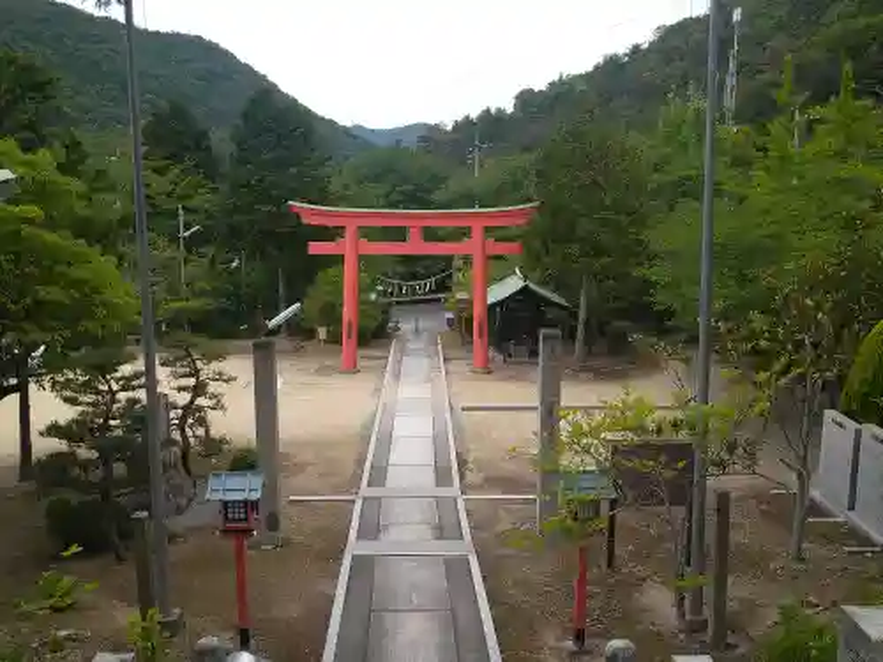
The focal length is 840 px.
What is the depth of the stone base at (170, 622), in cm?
933.6
